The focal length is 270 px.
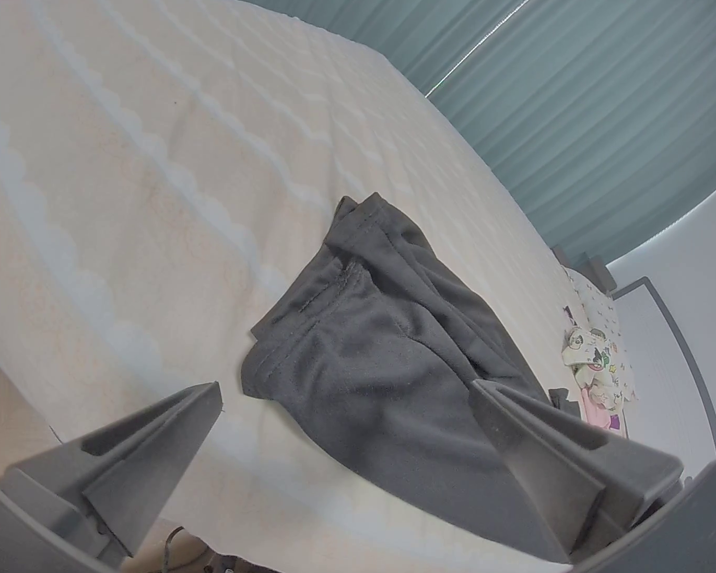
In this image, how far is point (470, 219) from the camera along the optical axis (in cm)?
46.1

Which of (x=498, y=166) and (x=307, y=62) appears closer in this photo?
(x=307, y=62)

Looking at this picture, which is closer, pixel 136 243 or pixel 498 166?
pixel 136 243

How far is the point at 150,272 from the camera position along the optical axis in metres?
0.104

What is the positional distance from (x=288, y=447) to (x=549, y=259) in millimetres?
1304

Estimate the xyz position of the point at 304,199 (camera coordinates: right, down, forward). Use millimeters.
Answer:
(-40, -64, 193)

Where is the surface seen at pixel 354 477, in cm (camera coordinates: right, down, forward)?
(-0.1, 10.3, 13.2)

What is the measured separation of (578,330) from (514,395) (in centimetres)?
71.2

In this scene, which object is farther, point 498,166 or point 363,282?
point 498,166

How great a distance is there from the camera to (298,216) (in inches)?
7.23

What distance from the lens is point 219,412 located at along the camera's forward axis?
0.092 meters

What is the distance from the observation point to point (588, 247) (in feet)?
5.269

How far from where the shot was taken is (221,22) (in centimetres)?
24.3

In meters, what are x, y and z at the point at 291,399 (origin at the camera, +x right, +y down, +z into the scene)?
(-0.031, 0.054, 0.124)

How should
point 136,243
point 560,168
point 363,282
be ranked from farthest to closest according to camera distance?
point 560,168, point 363,282, point 136,243

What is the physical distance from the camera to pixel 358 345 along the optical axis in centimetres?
15.4

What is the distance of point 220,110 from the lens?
0.173m

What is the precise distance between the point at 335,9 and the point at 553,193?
1.806 m

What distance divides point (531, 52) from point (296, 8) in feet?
4.858

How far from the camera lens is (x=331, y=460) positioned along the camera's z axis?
0.128 metres

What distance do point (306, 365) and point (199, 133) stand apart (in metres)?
0.168

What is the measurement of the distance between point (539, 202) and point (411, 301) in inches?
72.15

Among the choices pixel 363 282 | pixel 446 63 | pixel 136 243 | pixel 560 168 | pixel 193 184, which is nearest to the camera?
pixel 136 243
